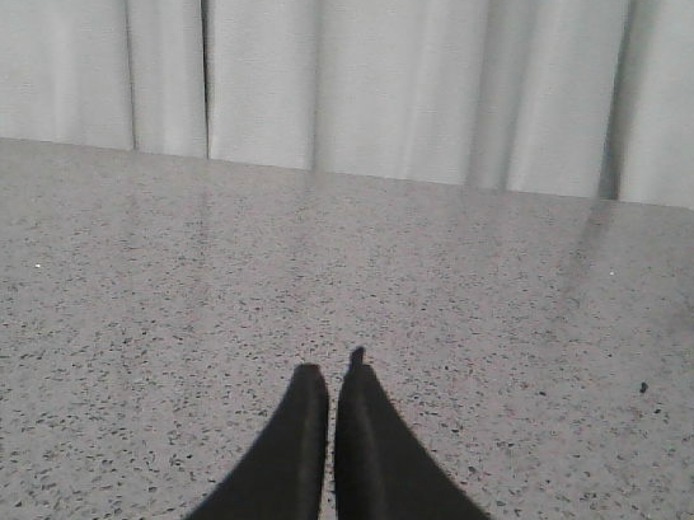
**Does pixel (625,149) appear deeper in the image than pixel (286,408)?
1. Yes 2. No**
1

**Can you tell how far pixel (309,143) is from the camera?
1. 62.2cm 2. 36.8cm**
1

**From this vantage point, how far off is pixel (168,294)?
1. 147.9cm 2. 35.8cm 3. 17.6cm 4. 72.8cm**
2

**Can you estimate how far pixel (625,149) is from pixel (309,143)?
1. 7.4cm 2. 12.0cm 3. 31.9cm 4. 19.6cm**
3

